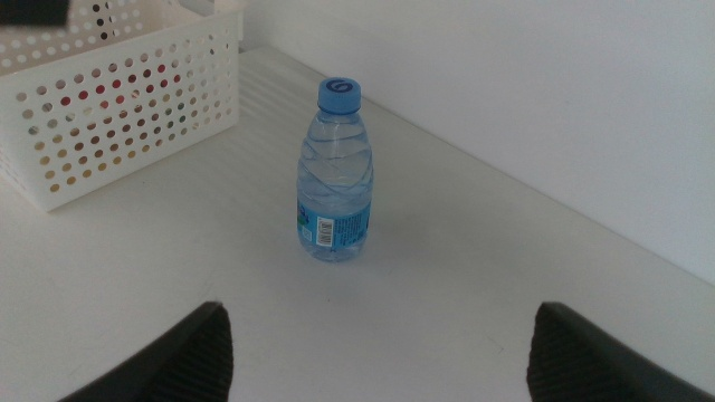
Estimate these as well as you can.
Q: What depth does the camera see the bottle at? I need it in metres. A rough figure will do.
A: Approx. 0.40 m.
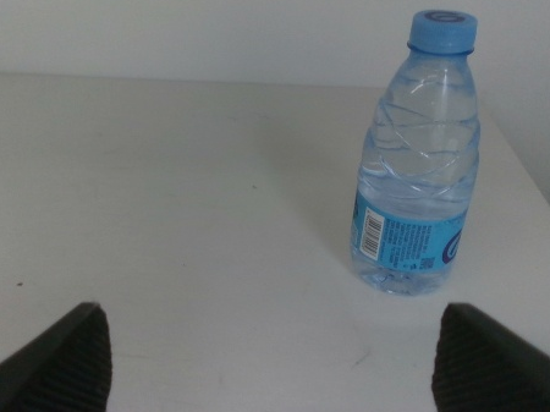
Q: What depth does the camera see the bottle at? I need it in metres. A rough figure will do.
A: Approx. 0.29 m.
